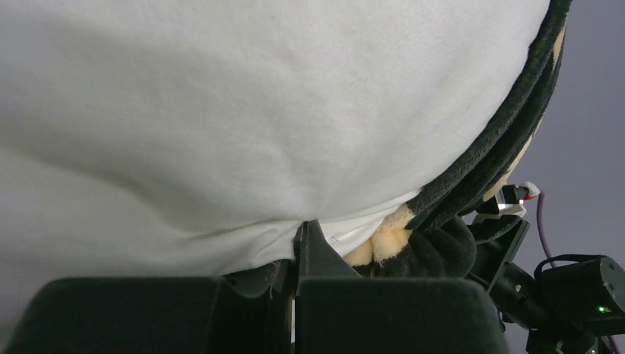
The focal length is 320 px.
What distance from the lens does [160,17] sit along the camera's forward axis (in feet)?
0.274

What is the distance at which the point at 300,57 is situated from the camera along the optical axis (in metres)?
0.102

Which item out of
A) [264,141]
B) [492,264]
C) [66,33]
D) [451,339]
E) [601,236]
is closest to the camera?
[451,339]

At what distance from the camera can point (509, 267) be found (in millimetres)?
349

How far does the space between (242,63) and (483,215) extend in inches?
14.21

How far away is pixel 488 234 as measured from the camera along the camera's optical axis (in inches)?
13.32

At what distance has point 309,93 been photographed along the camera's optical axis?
10.7 cm

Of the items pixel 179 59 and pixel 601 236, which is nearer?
pixel 179 59

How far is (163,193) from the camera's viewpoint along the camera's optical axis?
0.099 m

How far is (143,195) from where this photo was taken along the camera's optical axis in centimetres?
9.9

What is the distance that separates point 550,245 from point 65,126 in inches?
33.03

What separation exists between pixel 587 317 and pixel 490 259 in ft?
0.362

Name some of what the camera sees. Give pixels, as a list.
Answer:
- pillowcase hem [435,250]

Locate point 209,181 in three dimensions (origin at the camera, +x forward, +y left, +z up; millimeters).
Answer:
(101, 34, 0)

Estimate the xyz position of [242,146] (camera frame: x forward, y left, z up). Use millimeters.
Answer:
(102, 24, 11)

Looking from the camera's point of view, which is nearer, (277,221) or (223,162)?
(223,162)

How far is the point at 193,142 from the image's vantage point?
0.095 metres
